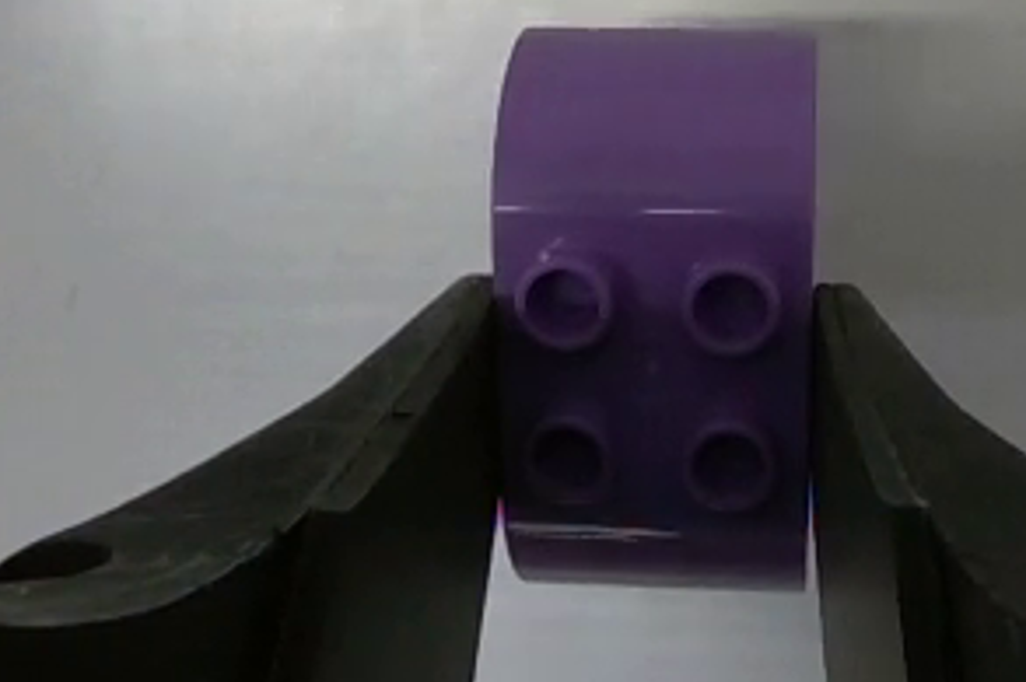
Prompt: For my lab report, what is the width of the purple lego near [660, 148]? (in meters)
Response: Around 0.028 m.

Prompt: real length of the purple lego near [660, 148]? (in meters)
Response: Around 0.056 m.

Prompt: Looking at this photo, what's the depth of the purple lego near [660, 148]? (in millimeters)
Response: Around 130 mm.

